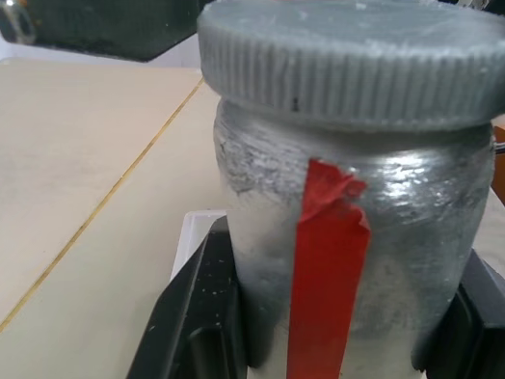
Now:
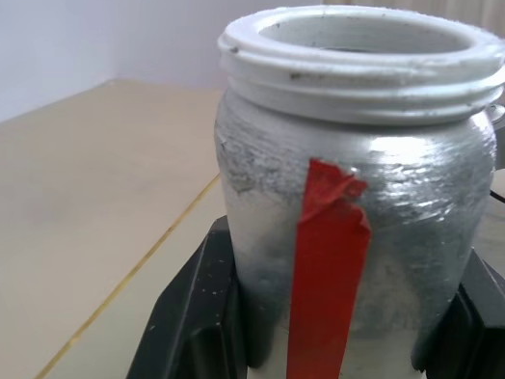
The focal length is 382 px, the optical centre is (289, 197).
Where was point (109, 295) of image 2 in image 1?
[32, 289]
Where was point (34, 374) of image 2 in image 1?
out of view
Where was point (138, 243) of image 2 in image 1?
[63, 229]
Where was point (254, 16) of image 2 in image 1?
moved
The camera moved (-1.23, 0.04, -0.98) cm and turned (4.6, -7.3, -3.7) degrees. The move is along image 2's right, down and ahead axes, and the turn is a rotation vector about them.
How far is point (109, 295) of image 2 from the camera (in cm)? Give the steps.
In image 1: (32, 289)
Lens distortion: too large to triangulate
Depth ≈ 27.7 cm
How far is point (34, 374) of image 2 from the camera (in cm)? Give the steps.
In image 1: out of view, so can't triangulate
Depth ≈ 22.3 cm
